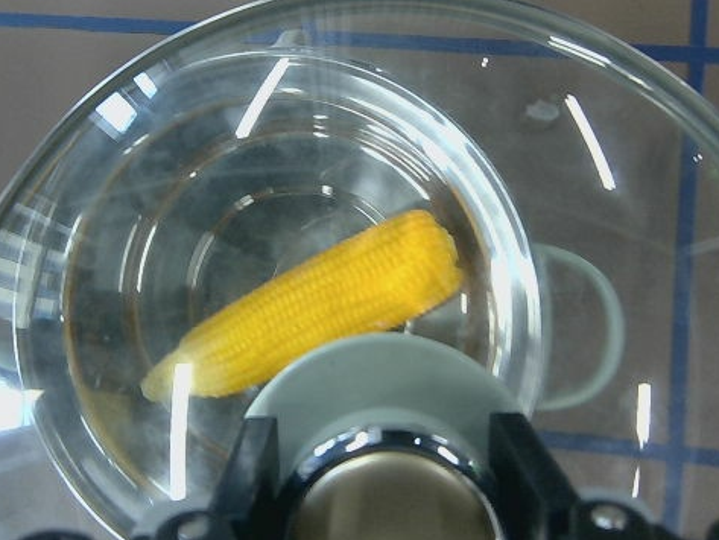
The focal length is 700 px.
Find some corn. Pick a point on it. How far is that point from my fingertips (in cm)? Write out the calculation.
Where the fingertips would meet: pixel (382, 452), depth ≈ 16.0 cm
Corn: pixel (327, 300), depth ≈ 31.4 cm
Forward = object depth - fingertip depth = 31.4 - 16.0 = 15.4 cm
Right of the fingertips ≈ -1.4 cm
Down from the fingertips ≈ -1.0 cm
Total distance = √(forward² + right² + down²) = √(15.4² + (-1.4)² + (-1.0)²) = 15.5 cm
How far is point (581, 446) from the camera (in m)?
0.420
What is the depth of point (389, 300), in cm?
31.2
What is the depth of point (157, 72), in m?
0.212
